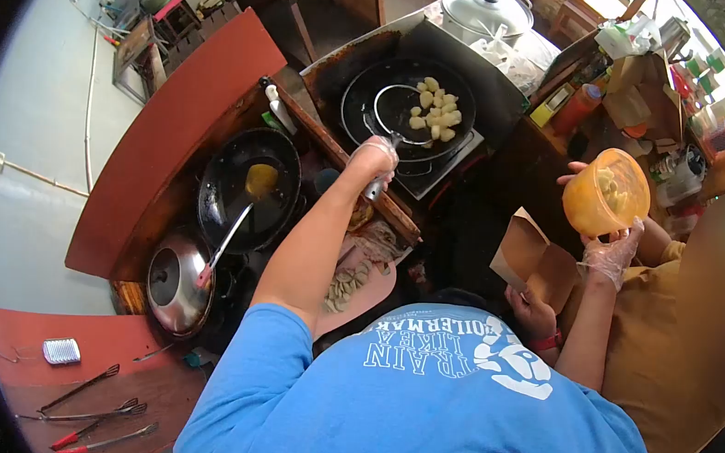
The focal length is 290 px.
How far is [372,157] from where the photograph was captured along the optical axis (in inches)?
17.84

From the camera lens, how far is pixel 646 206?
0.323 m

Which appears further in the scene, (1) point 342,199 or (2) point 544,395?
(1) point 342,199

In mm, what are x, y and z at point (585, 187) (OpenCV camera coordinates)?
(385, -71, 381)

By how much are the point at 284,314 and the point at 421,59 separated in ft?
2.370

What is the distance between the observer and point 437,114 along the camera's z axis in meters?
0.707

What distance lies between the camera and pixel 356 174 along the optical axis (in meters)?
0.443

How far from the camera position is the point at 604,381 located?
27.8 centimetres

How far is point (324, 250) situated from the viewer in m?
0.410

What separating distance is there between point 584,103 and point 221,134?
38.06 inches

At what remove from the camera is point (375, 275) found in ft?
2.541

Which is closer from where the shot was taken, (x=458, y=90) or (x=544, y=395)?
(x=544, y=395)

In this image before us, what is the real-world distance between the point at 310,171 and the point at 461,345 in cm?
56.9

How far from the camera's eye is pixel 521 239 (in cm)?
41.7

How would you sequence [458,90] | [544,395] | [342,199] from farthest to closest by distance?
[458,90]
[342,199]
[544,395]

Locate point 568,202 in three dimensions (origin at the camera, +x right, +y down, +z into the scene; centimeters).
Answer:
(38.3, -4.7, 43.1)

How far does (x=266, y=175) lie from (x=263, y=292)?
0.424 metres

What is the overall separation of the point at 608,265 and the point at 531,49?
992 mm

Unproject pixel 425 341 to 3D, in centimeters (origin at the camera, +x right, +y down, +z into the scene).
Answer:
(7.7, 14.9, 33.9)

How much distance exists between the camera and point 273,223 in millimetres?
728

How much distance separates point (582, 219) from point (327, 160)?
639 millimetres

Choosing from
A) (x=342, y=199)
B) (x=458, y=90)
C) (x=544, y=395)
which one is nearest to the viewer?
(x=544, y=395)
